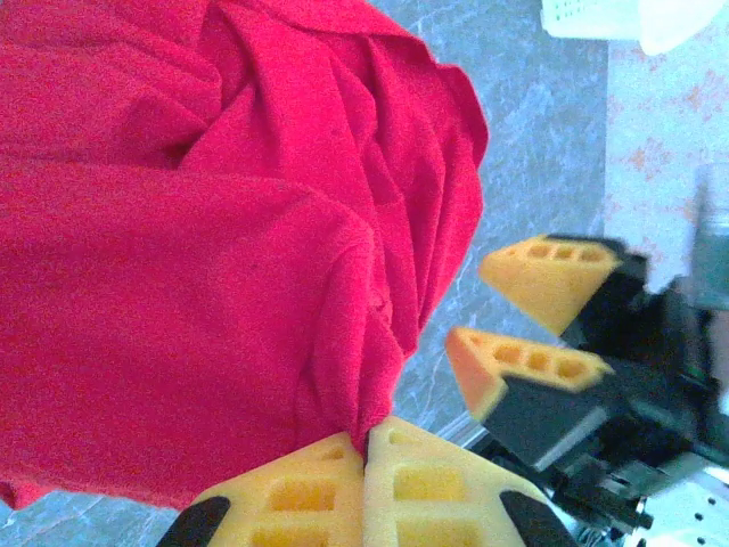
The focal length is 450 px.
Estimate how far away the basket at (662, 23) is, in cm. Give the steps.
Real size ≈ 16.4 cm
Edges: (543, 27), (703, 27)
Size in the image = 703 - 543 = 160 px
Depth = focal length × real size / size in the image = 450 × 16.4 / 160 = 46.1 cm
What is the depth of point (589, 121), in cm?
56.0
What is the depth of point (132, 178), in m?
0.175
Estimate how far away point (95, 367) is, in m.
0.161
